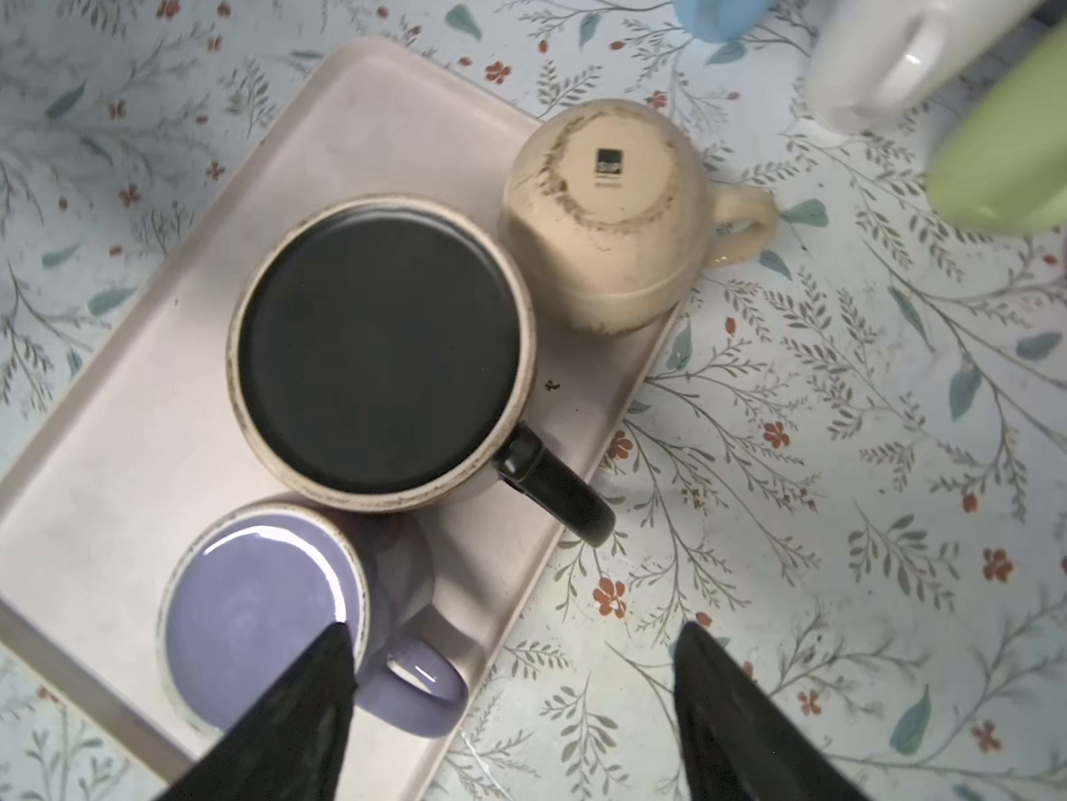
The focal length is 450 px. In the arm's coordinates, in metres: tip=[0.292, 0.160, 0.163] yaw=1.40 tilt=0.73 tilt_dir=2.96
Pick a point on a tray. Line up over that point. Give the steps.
Tray: pixel (136, 462)
Spot straight below the gripper: (518, 574)
Error right in the picture ~ -0.212 m
Error up in the picture ~ 0.051 m
Picture right, in the arm's axes = (cos(yaw), sin(yaw)) = (cos(1.40), sin(1.40)) = (0.170, 0.985)
Picture up, in the arm's axes = (-sin(yaw), cos(yaw)) = (-0.985, 0.170)
Move = error right * picture right + error up * picture up = -0.212 * (0.170, 0.985) + 0.051 * (-0.985, 0.170) = (-0.086, -0.200) m
Goal = tip + move = (0.292, 0.160) + (-0.086, -0.200) = (0.206, -0.040) m
Distance to move = sqrt((-0.086)**2 + (-0.200)**2) = 0.218 m
Lined up to begin with (within 0.02 m)? 0.218 >= 0.02, so no
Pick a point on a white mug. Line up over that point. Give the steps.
White mug: pixel (892, 48)
Spot straight below the gripper: (518, 574)
Error right in the picture ~ 0.182 m
Error up in the picture ~ 0.238 m
Picture right, in the arm's axes = (cos(yaw), sin(yaw)) = (cos(1.40), sin(1.40)) = (0.170, 0.985)
Picture up, in the arm's axes = (-sin(yaw), cos(yaw)) = (-0.985, 0.170)
Move = error right * picture right + error up * picture up = 0.182 * (0.170, 0.985) + 0.238 * (-0.985, 0.170) = (-0.203, 0.220) m
Goal = tip + move = (0.292, 0.160) + (-0.203, 0.220) = (0.089, 0.380) m
Distance to move = sqrt((-0.203)**2 + 0.220**2) = 0.299 m
Lined up to begin with (within 0.02 m)? 0.299 >= 0.02, so no
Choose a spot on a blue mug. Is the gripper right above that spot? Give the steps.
Blue mug: pixel (283, 571)
Spot straight below the gripper: (518, 574)
Error right in the picture ~ -0.081 m
Error up in the picture ~ 0.007 m
Picture right, in the arm's axes = (cos(yaw), sin(yaw)) = (cos(1.40), sin(1.40)) = (0.170, 0.985)
Picture up, in the arm's axes = (-sin(yaw), cos(yaw)) = (-0.985, 0.170)
Move = error right * picture right + error up * picture up = -0.081 * (0.170, 0.985) + 0.007 * (-0.985, 0.170) = (-0.021, -0.079) m
Goal = tip + move = (0.292, 0.160) + (-0.021, -0.079) = (0.271, 0.081) m
Distance to move = sqrt((-0.021)**2 + (-0.079)**2) = 0.082 m
Lined up (within 0.02 m)? 0.082 >= 0.02, so no
